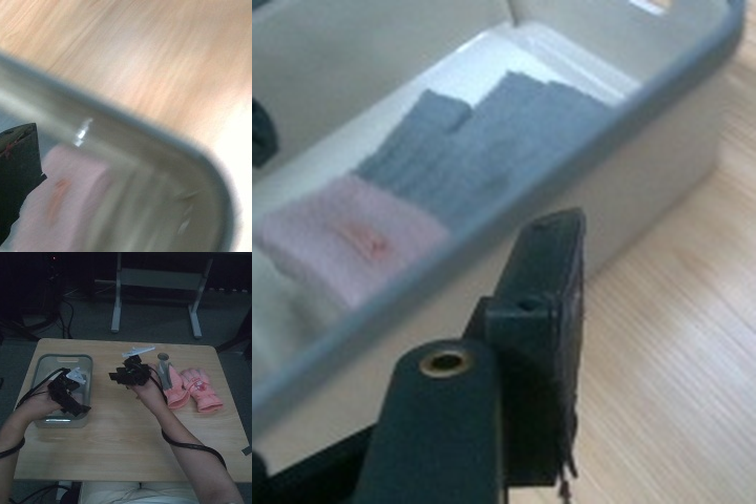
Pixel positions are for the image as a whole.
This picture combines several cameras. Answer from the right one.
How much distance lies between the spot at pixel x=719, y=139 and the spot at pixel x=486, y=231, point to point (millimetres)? Approx. 132 millimetres
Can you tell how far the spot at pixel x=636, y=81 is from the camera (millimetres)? Approx. 319 millimetres
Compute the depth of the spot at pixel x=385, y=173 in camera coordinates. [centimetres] Approx. 29.3 centimetres
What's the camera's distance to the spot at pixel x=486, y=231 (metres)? Approx. 0.191 metres
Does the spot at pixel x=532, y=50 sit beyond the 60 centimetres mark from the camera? No
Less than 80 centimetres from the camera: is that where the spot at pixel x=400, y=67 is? Yes
